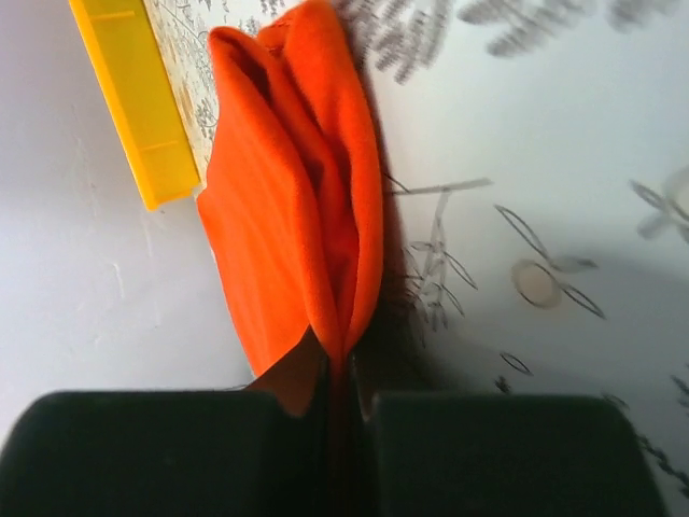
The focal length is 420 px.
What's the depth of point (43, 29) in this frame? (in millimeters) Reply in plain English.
The estimated depth of point (43, 29) from the camera is 558 millimeters.
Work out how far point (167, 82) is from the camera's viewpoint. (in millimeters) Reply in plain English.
The camera is separated from point (167, 82) by 433 millimeters.
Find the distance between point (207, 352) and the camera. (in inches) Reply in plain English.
Looking through the camera, point (207, 352) is about 29.2 inches away.
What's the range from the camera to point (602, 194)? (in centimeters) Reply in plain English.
From where the picture was taken, point (602, 194) is about 5.3 centimeters away.
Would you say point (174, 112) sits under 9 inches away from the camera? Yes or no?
no
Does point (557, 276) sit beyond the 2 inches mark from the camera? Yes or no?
yes
